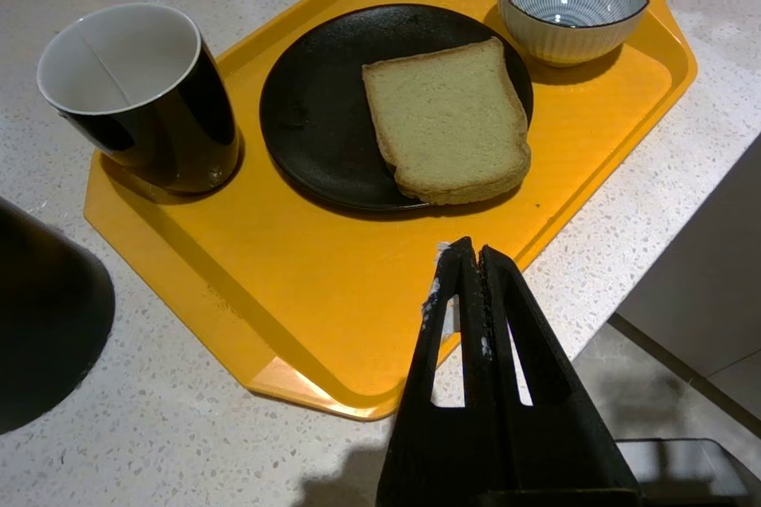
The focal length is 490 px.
Query: If one arm comes in from the left edge of the photo and another from the right, which arm is nearer to the glossy black mug, right or left?
(A) right
(B) left
Result: B
Query: If the hand sits mid-frame, which side of it, left or right, has less room to spare because of the glossy black mug?
(A) left
(B) right
Result: A
